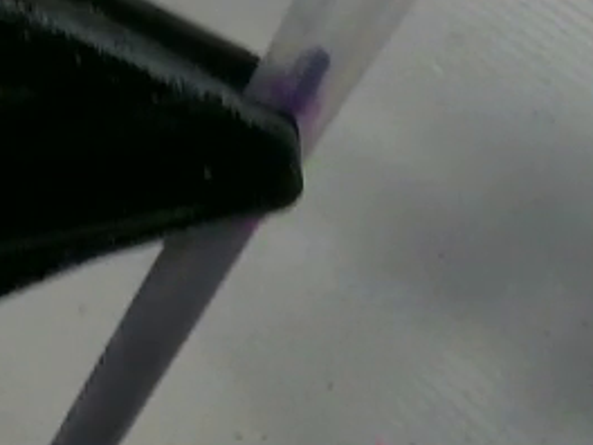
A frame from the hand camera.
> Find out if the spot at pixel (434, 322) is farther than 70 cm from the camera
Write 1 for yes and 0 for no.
0
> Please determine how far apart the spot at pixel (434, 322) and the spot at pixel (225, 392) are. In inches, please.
About 3.1 in
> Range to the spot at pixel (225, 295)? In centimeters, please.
About 30.5 cm
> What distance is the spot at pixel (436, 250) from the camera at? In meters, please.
About 0.268 m
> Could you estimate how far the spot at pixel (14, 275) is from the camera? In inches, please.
About 4.4 in
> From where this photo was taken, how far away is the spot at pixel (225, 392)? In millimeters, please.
About 302 mm
